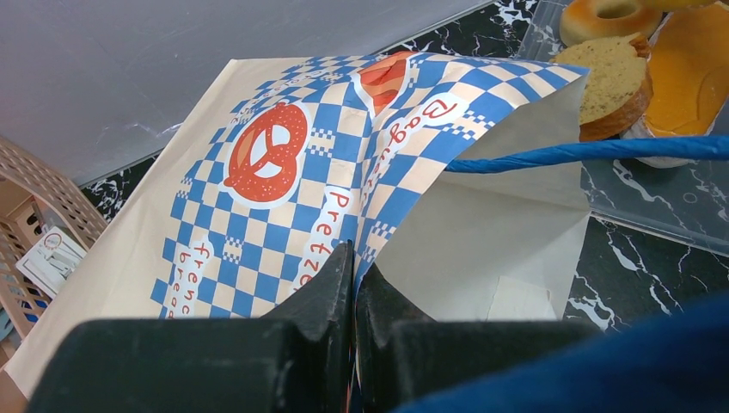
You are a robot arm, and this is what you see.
Input: Range to the surface at (332, 21)? Answer in centimeters. Roughly is fine. Number only.
Output: 47
Input: In this image, which is closer: the surface at (27, 155) or the surface at (247, 180)?
Output: surface at (247, 180)
Input: What's the camera's distance to the surface at (86, 244)? Answer in centimeters. Roughly is fine. Number only.
Output: 34
